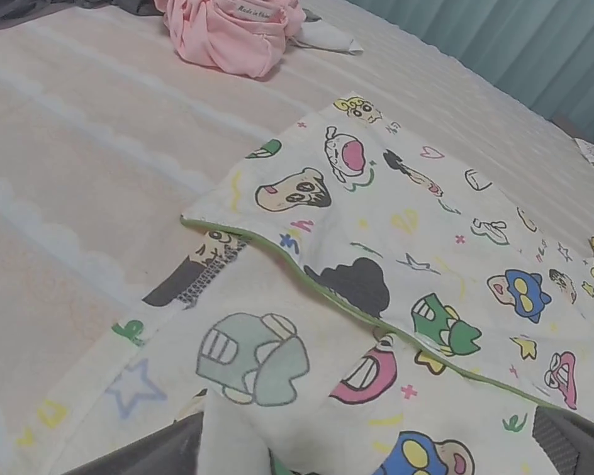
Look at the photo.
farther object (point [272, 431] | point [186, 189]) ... point [186, 189]
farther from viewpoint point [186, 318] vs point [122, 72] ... point [122, 72]
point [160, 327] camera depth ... 134mm
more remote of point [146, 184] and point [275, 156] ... point [275, 156]
